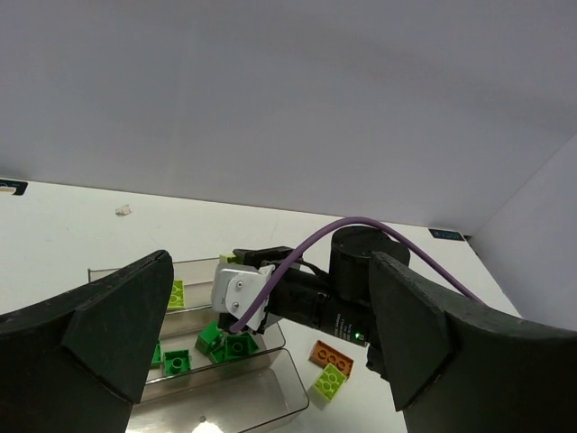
Kindly provide the distance between the lime lego at x=329, y=382 and the orange lego at x=332, y=355.
Answer: About 4.9 cm.
Which is closer: the spot at pixel x=415, y=415, the spot at pixel x=288, y=92?
Answer: The spot at pixel x=415, y=415 is closer.
please estimate depth for the lime lego at x=329, y=382
Answer: The depth is 49.4 cm.
Taking depth into account, what's the distance between the spot at pixel x=288, y=92 and the spot at pixel x=239, y=315?
Answer: About 38.7 cm.
Camera distance of the orange lego at x=332, y=355?
Answer: About 53.7 cm from the camera.
How much distance separates the camera from the spot at pixel x=533, y=262?
Answer: About 83.0 cm from the camera.
